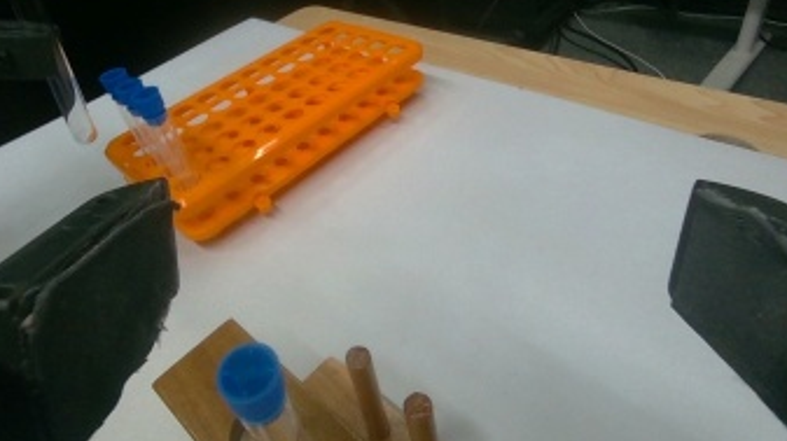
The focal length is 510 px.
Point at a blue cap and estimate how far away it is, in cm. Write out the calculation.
Location: (248, 374)
Edge pixels: (223, 394), (281, 375)
Size in pixels = √((281 - 223)² + (394 - 375)²) = 61 px
Actual size ≈ 1.5 cm
Distance = focal length · actual size / size in pixels = 510 · 1.5 / 61 = 12.5 cm
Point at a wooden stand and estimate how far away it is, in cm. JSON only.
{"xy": [190, 402], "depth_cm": 16.7}
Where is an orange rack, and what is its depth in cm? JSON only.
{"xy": [290, 106], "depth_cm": 38.2}
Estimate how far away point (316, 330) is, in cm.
28.3
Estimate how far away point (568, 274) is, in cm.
28.2
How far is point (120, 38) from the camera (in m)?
1.108
